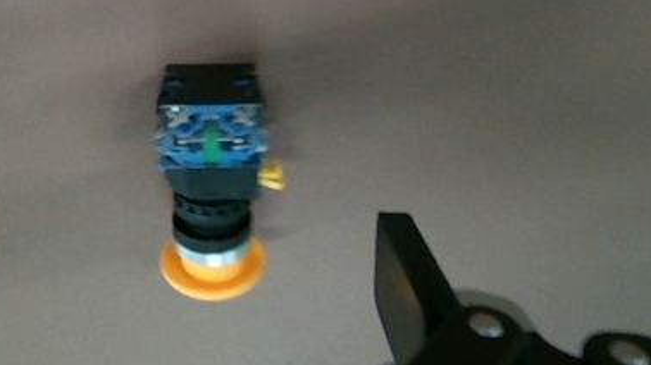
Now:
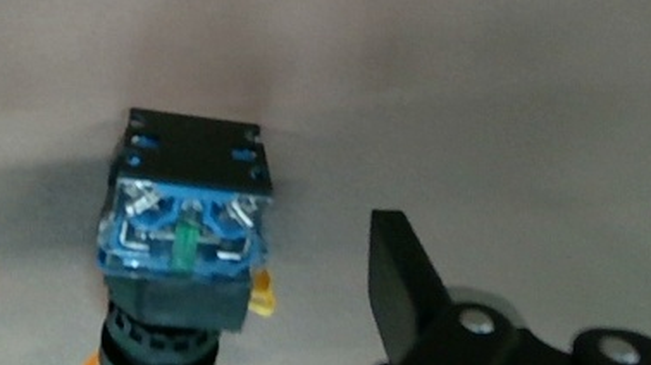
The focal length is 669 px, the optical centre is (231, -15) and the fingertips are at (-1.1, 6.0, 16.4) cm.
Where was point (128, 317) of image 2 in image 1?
[184, 198]
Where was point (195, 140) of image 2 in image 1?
[208, 78]
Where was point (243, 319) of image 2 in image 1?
[257, 188]
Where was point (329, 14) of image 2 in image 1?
out of view
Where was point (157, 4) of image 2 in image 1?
out of view
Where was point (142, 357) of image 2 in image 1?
[198, 223]
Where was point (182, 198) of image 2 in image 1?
[204, 113]
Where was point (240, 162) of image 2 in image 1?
[239, 87]
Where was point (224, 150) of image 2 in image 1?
[228, 81]
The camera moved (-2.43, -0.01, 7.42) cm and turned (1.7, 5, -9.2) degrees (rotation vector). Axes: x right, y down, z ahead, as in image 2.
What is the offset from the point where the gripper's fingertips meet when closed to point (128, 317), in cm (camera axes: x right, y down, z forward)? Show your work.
In image 1: (184, 198)
Lens distortion: small
With the camera's turn undone = (184, 198) rotated by (-1.7, -5, 9.2) degrees = (88, 208)
Parallax in y = 208 - 317 = -109 px
Pixels from centre = 208 - (-15) = 223 px
Depth = (focal length * move down - pixels from centre * move ahead) / parallax = (669 * (-0.01) - 223 * 7.42) / (-109) = (-6.69 - 1654.66) / (-109) = -1661.35 / (-109) = 15.2 cm
Right of the camera = (x - centre x) * depth / focal length = (128 - 231) * 15.2 / 669 = -2.3 cm
Down from the camera = (y - centre y) * depth / focal length = (317 - (-15)) * 15.2 / 669 = 7.5 cm
Offset = (right, down, depth) - fingertips = (-2.3, 7.5, 15.2) - (-1.1, 6.0, 16.4) = (-1.2, 1.5, -1.2) cm
Between the fingers? maybe
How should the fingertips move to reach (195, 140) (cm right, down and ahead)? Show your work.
In image 1: (208, 78)
Lens distortion: small
With the camera's turn undone = (208, 78) rotated by (-1.7, -5, 9.2) degrees = (133, 89)
Parallax in x = 133 - 195 = -62 px
Pixels from centre = 133 - 231 = -98 px
Depth = (focal length * move right - pixels from centre * move ahead) / parallax = (669 * (-2.43) - (-98) * 7.42) / (-62) = (-1625.67 - (-727.16)) / (-62) = -898.51 / (-62) = 14.5 cm
Right of the camera = (x - centre x) * depth / focal length = (195 - 231) * 14.5 / 669 = -0.8 cm
Down from the camera = (y - centre y) * depth / focal length = (140 - (-15)) * 14.5 / 669 = 3.4 cm
Offset = (right, down, depth) - fingertips = (-0.8, 3.4, 14.5) - (-1.1, 6.0, 16.4) = (0.3, -2.6, -1.9) cm
Between the fingers? no
